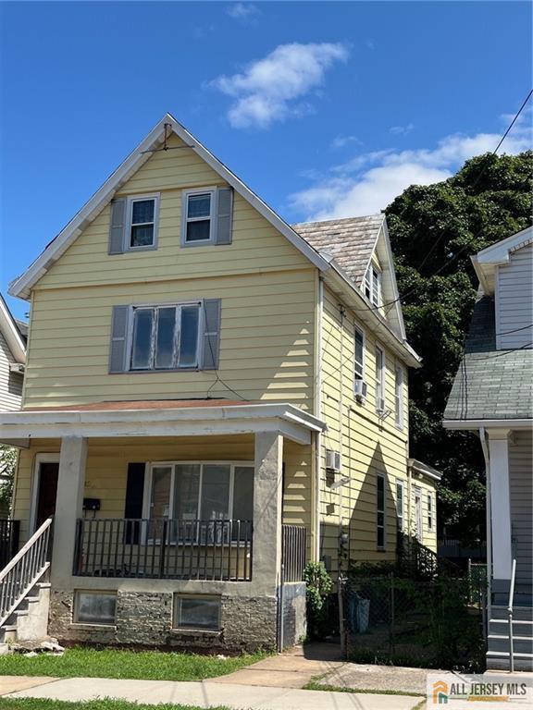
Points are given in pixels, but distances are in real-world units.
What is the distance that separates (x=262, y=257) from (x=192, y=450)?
4070mm

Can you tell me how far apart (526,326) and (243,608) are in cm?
734

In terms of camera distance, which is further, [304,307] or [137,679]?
[304,307]

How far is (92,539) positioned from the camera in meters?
15.0

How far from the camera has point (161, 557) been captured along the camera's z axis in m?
13.0

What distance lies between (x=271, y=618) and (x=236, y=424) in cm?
309

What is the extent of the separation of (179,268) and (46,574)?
656cm

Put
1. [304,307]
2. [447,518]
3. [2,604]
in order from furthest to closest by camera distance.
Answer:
[447,518] → [304,307] → [2,604]

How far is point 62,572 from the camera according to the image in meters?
13.4

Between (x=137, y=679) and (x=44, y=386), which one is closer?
(x=137, y=679)

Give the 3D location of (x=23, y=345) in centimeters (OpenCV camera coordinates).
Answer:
(-738, -30, 2372)

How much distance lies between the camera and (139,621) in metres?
12.8

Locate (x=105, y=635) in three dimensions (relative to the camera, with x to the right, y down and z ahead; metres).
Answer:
(-2.68, 4.65, 12.94)

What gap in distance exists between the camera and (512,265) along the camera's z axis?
15.2 meters

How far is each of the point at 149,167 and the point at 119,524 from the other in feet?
25.2

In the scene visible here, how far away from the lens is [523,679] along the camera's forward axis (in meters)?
9.76

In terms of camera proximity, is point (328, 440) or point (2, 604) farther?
point (328, 440)

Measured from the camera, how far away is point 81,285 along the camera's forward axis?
16.9 meters

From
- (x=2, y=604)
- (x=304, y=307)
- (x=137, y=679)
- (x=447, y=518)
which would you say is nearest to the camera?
(x=137, y=679)

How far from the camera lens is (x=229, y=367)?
15336mm

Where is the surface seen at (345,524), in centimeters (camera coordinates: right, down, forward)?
(162, 349, 1603)

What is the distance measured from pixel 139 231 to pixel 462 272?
15.3 m

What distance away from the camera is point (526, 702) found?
28.9 feet
